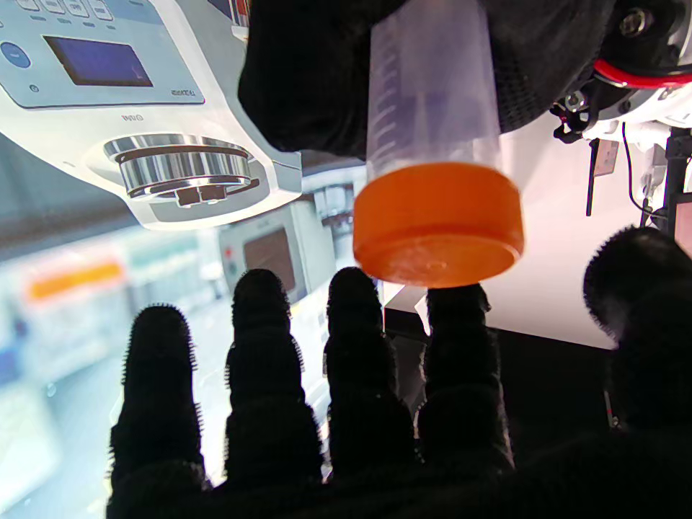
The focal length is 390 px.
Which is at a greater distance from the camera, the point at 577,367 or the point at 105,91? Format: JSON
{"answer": "point at 577,367"}
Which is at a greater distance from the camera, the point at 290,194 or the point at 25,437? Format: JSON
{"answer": "point at 290,194"}
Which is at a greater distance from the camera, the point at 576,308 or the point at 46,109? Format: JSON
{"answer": "point at 576,308"}
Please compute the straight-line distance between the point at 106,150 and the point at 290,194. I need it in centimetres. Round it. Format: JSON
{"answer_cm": 49}
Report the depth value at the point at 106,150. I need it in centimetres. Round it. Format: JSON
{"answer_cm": 59}
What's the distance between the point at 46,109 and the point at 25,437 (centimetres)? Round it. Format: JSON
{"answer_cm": 41}
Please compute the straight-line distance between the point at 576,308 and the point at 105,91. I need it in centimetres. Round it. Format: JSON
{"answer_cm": 395}
